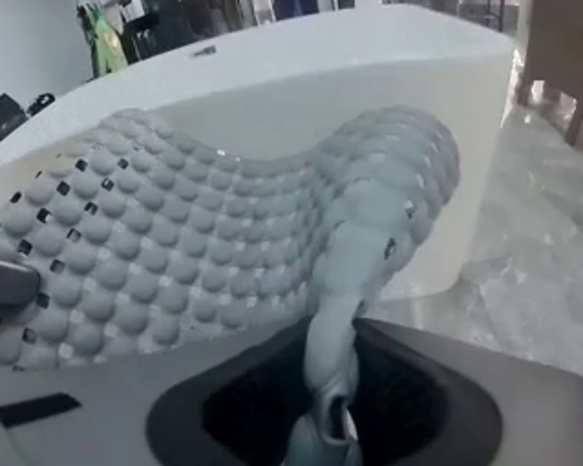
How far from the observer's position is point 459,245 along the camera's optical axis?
0.491 m

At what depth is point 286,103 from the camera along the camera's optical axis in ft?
0.985

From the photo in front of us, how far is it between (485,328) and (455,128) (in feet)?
1.561

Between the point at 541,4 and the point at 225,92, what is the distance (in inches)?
56.13

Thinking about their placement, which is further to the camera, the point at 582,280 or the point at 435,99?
the point at 582,280

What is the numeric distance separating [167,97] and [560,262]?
947 mm

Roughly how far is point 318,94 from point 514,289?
65.6cm

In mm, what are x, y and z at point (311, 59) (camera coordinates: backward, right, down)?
(-299, 20, -215)

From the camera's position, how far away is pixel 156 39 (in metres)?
2.572

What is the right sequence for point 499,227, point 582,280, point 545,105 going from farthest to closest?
point 545,105 > point 499,227 > point 582,280

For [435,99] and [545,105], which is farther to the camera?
[545,105]

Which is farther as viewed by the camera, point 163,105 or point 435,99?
point 163,105

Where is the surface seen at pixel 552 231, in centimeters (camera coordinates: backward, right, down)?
(-59.9, 75.6, 2.6)

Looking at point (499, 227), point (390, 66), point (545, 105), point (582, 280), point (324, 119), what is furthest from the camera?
point (545, 105)

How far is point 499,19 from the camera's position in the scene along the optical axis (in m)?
1.940

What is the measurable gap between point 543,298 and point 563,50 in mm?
1057

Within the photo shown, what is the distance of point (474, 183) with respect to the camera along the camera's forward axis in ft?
1.229

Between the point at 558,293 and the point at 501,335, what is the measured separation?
0.204m

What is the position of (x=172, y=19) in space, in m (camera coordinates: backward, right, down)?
(-2.398, -1.396, -2.244)

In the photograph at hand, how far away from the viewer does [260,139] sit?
0.338 metres

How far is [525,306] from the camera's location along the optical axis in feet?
1.697

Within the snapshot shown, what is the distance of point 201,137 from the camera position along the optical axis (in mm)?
341

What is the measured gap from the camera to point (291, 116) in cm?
31.2
